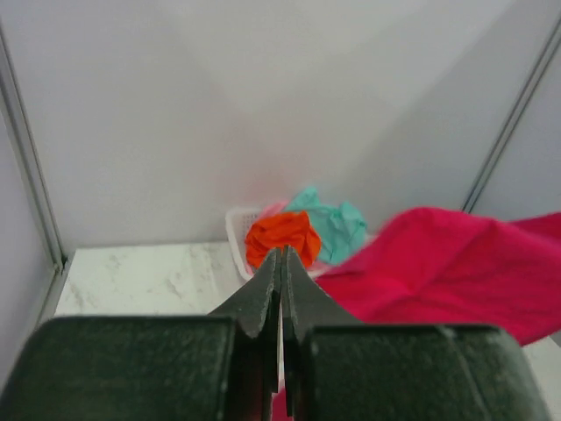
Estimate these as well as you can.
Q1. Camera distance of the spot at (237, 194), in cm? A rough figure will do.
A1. Roughly 88 centimeters.

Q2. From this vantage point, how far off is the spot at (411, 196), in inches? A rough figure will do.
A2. About 41 inches from the camera.

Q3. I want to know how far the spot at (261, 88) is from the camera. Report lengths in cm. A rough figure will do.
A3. That's 75 centimeters.

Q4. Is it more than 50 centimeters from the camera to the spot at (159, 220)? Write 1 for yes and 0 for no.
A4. 1

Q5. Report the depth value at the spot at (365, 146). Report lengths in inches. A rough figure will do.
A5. About 36 inches from the camera.

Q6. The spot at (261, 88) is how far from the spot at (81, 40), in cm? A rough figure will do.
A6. It comes to 35 centimeters.

